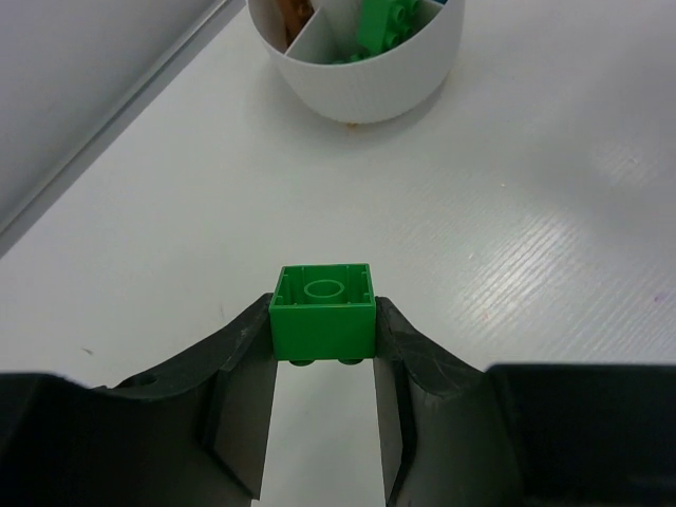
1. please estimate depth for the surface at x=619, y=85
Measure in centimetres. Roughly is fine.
30 centimetres or so.
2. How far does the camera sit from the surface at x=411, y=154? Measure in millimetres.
Around 328 millimetres.
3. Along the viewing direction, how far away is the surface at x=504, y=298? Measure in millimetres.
Around 288 millimetres.
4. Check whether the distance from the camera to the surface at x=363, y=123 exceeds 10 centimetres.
yes
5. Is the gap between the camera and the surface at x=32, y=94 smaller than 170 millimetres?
no
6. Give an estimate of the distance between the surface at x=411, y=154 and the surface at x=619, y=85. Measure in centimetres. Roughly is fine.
My estimate is 16 centimetres.
